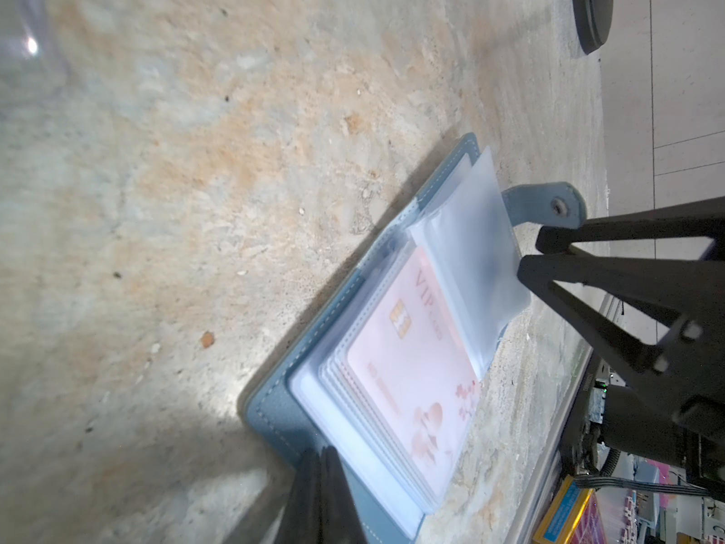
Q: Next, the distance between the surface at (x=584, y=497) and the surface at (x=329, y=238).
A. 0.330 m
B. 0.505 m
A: A
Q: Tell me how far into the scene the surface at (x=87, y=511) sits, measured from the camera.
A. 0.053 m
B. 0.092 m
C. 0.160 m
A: A
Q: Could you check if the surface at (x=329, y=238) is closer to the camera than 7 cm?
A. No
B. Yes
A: A
